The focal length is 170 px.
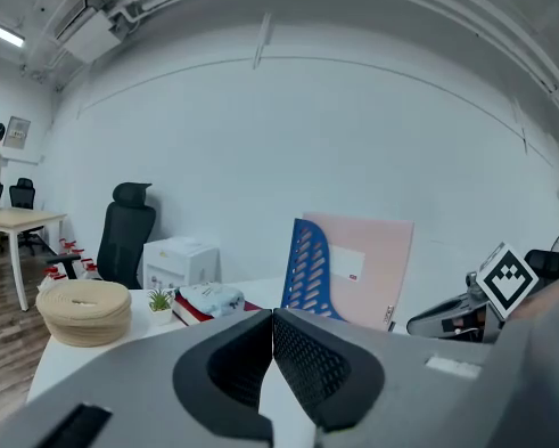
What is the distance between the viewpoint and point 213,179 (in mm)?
994

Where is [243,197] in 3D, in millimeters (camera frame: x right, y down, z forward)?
(-211, -152, 974)

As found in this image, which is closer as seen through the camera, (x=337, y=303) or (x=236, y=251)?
(x=337, y=303)

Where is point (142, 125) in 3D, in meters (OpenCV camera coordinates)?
(-1.123, -0.809, 1.064)

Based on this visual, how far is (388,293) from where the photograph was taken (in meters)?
0.268

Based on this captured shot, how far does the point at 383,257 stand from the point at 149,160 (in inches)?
59.07

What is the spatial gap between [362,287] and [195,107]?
1.390 meters

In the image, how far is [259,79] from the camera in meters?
0.928

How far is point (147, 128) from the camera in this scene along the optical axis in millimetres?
1057

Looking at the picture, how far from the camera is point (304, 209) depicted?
930mm

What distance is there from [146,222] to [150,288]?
0.400m

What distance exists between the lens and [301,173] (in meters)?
0.925

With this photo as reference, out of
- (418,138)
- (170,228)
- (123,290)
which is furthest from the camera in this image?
(170,228)

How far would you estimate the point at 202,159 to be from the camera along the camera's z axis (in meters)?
1.000

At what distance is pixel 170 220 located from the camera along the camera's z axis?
3.447 feet

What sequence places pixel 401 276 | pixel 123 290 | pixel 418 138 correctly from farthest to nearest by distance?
pixel 418 138 > pixel 123 290 > pixel 401 276

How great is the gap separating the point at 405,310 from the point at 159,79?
2574 millimetres

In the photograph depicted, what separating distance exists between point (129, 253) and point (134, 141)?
3.061ft

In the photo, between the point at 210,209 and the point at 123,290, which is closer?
the point at 123,290

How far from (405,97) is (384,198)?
28.10 inches

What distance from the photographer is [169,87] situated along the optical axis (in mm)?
1021

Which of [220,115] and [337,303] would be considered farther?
[220,115]

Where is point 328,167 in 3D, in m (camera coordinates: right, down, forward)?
(0.271, -0.314, 0.904)
